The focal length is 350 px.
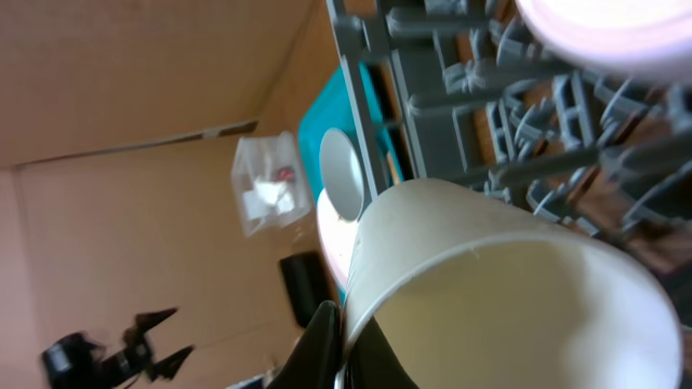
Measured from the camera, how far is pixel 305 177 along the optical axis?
0.734 metres

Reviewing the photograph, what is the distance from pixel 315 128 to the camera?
0.615 metres

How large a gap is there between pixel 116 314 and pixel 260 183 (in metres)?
0.612

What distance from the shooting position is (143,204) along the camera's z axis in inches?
42.21

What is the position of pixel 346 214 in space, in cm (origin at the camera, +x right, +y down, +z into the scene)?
(0.5, 2.8, 46.2)

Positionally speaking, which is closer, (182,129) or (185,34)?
(185,34)

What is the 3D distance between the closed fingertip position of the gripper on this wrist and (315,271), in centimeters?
71.5

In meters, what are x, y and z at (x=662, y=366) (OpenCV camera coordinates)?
(0.077, 0.042, 0.084)

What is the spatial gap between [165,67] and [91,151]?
604mm

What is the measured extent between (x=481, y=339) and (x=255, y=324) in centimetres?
116.0

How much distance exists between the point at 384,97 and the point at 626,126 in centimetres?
25.5

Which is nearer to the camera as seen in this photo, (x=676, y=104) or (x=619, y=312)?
(x=619, y=312)

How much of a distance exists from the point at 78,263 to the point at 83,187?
0.217 meters

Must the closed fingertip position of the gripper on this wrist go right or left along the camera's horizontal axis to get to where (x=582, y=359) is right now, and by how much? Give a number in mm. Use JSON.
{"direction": "right", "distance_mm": 73}

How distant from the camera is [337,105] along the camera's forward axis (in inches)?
20.25

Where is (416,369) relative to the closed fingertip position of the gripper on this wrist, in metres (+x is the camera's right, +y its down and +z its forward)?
(0.026, 0.026, 0.026)

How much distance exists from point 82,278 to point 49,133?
44.6 centimetres

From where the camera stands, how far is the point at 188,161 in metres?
1.143

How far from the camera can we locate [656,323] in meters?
0.083

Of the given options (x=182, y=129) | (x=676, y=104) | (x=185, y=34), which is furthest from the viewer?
(x=182, y=129)

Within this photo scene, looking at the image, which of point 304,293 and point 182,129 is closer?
point 304,293

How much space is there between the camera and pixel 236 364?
1123 mm

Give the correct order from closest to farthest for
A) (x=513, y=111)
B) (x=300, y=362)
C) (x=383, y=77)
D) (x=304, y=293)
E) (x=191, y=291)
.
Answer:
(x=300, y=362) < (x=513, y=111) < (x=383, y=77) < (x=304, y=293) < (x=191, y=291)

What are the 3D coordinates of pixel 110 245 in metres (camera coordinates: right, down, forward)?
(-0.683, 0.155, 1.023)

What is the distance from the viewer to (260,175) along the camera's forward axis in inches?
28.31

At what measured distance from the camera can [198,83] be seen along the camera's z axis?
2.308 ft

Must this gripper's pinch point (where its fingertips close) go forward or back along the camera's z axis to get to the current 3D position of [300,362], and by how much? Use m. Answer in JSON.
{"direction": "back", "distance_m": 0.032}
